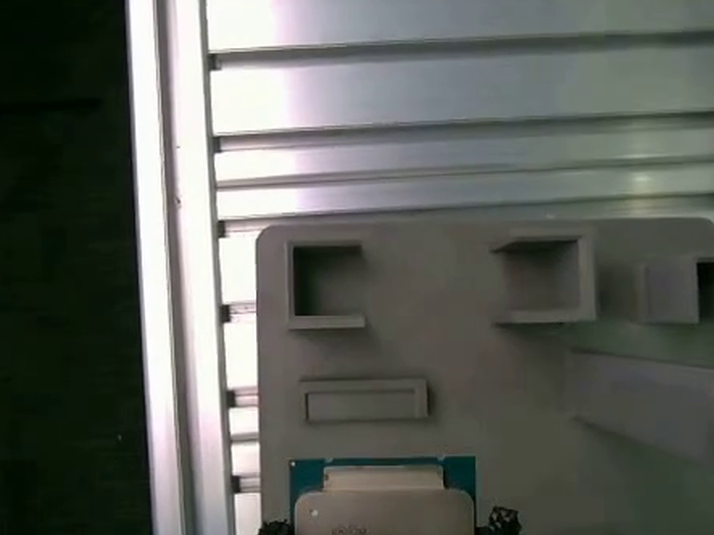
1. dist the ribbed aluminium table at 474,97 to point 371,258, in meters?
0.09 m
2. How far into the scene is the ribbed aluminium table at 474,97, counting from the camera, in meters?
0.31 m
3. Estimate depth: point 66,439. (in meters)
1.09 m
